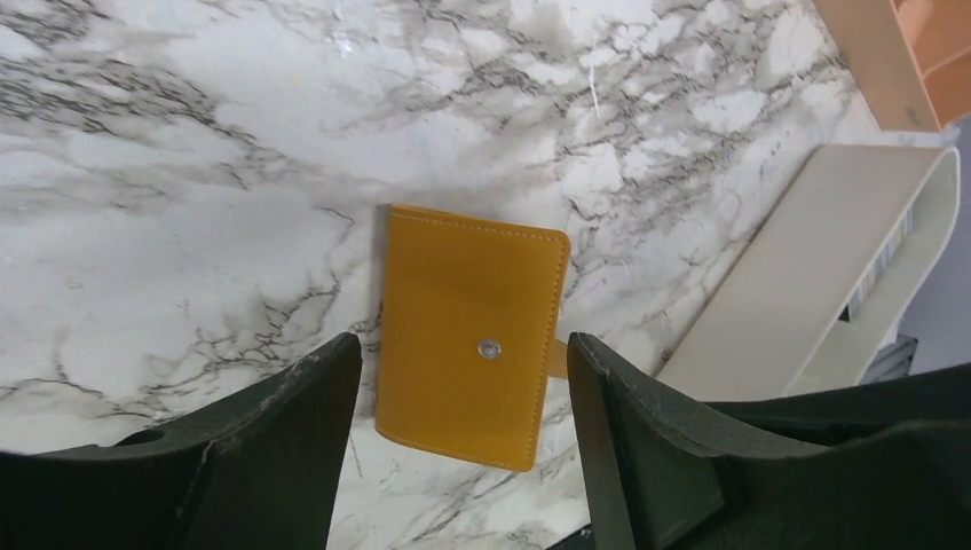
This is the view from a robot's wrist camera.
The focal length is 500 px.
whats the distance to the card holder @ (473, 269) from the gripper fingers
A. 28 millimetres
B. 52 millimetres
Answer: B.
